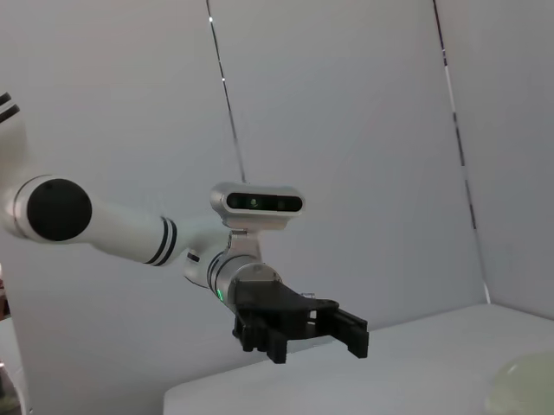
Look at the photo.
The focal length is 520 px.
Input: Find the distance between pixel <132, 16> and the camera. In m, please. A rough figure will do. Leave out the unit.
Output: 0.88
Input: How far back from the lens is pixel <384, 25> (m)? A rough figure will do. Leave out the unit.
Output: 0.95
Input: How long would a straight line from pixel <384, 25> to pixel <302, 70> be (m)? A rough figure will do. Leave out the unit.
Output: 0.17
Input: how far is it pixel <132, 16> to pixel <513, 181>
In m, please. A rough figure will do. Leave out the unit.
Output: 0.68
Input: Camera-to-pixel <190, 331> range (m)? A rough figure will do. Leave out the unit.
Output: 0.90
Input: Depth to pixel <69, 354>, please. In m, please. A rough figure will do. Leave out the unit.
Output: 0.87
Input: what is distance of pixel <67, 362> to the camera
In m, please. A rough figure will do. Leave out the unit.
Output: 0.87
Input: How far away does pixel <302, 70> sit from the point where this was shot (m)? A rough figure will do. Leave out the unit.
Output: 0.93
